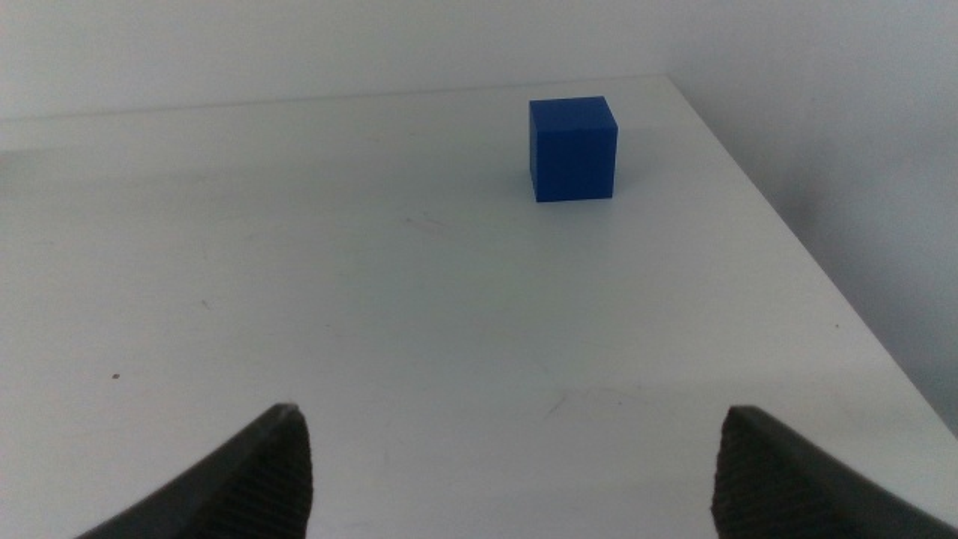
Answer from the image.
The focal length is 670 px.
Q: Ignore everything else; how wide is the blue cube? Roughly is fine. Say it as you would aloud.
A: Five centimetres
